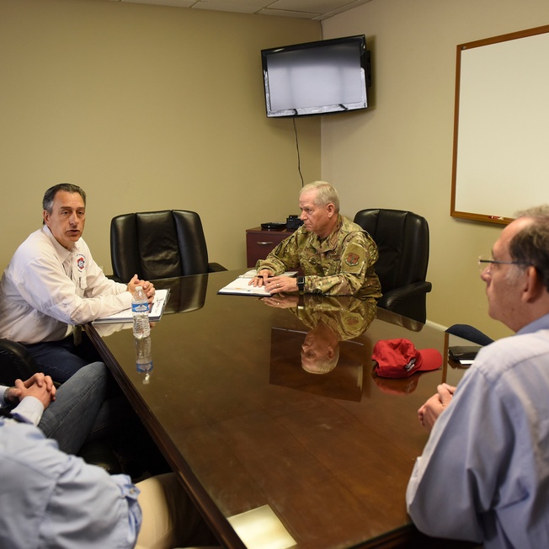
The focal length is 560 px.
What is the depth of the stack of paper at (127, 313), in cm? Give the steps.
Edges: (96, 323), (167, 289)
Physical size across the view ≈ 34.5 cm
Size in the image = √((167 - 96)² + (323 - 289)²) = 79 px
Depth = focal length · physical size / size in the image = 560 · 34.5 / 79 = 244.6 cm
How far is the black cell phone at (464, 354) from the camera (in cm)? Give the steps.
Edges: (448, 348), (480, 348)
Physical size across the view ≈ 10.6 cm
Size in the image = 480 - 448 = 32 px
Depth = focal length · physical size / size in the image = 560 · 10.6 / 32 = 185.5 cm
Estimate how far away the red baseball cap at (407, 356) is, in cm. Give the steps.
Edges: (372, 360), (441, 354)
Physical size across the view ≈ 21.6 cm
Size in the image = √((441 - 372)² + (360 - 354)²) = 69 px
Depth = focal length · physical size / size in the image = 560 · 21.6 / 69 = 175.3 cm
